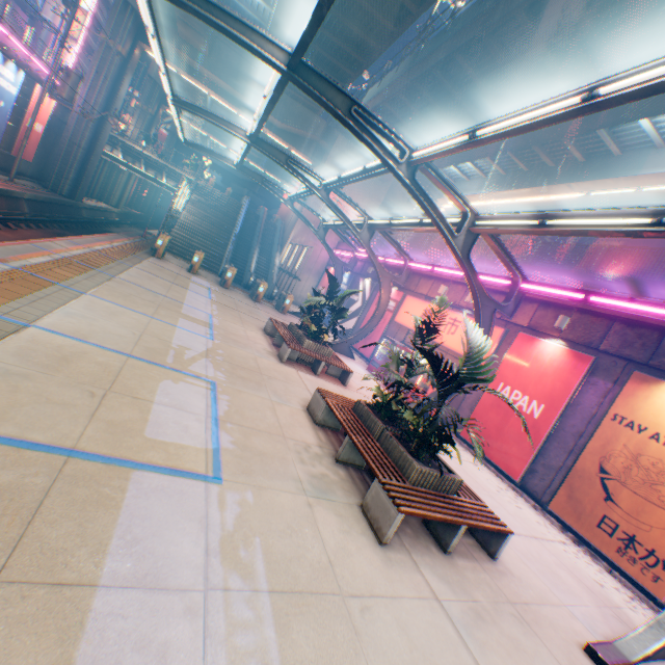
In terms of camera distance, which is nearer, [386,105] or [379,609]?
[379,609]

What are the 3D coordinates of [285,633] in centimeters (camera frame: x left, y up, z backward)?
(42, -265, -293)

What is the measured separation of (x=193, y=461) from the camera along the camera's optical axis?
14.5ft

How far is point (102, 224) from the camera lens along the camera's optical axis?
28.5m

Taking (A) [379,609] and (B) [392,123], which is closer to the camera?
(A) [379,609]

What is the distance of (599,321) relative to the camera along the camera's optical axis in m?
9.89

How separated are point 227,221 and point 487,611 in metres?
29.9

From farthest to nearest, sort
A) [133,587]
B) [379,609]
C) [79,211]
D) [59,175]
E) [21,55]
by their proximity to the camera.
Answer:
[79,211], [59,175], [21,55], [379,609], [133,587]

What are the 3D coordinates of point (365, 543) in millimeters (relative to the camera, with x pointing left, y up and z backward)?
(-446, -2884, -4535)

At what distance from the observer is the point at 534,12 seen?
12.7 m

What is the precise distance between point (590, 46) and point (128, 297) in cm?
1835

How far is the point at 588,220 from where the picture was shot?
7.03m

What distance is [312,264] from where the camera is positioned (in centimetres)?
3114

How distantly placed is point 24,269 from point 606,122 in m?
20.4

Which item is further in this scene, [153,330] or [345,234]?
[345,234]

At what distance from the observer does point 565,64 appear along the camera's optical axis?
13773 mm

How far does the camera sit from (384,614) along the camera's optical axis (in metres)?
3.61

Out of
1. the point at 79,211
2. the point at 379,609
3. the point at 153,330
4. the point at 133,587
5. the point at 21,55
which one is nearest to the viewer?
the point at 133,587

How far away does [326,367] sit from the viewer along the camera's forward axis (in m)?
13.5

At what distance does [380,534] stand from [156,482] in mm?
3075

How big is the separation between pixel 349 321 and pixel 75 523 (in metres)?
20.5

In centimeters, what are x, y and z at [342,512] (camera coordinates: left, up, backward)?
(-15, -268, -494)

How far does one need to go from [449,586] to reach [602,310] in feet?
27.8
